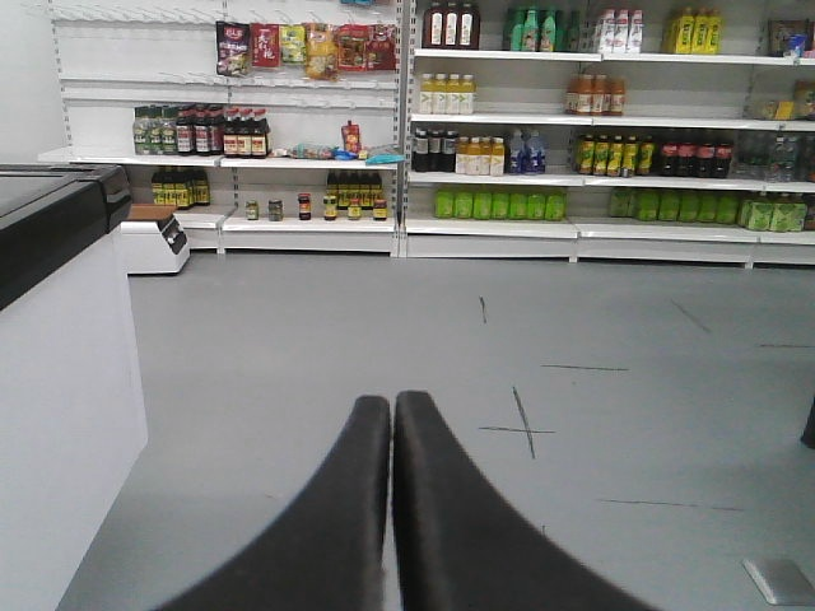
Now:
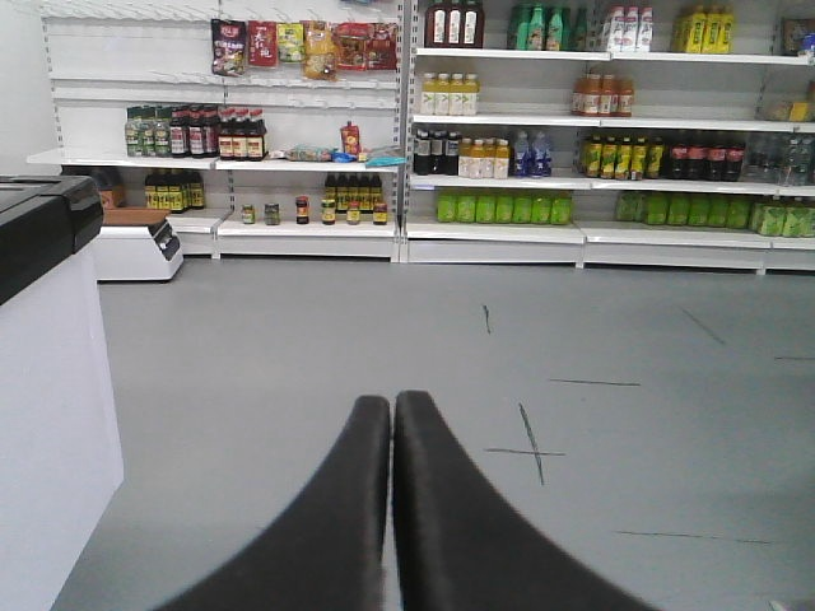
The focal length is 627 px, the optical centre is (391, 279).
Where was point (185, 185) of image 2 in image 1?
[190, 182]
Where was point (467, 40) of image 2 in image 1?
[464, 41]
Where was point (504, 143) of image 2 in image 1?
[500, 141]
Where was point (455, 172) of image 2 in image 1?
[452, 169]
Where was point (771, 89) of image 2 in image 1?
[758, 89]
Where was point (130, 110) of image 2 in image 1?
[138, 109]
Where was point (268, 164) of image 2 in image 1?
[271, 162]
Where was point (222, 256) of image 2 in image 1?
[227, 251]
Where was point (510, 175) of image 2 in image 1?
[505, 172]
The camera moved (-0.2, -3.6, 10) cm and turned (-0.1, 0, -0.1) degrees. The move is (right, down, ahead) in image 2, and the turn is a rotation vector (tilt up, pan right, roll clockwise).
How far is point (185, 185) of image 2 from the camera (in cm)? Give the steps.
Match in image 1: (190, 182)
Lens distortion: small
Without the rotation = (190, 182) rotated by (0.1, 0, 0.1) degrees = (190, 181)
Parallax in x = 190 - 185 = 5 px, too small to triangulate
Depth ≈ 332.9 cm
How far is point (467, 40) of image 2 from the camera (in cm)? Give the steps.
Match in image 1: (464, 41)
Lens distortion: small
Without the rotation = (464, 41) rotated by (0.1, 0, 0.1) degrees = (464, 40)
Parallax in x = 464 - 467 = -3 px, too small to triangulate
Depth ≈ 289.5 cm
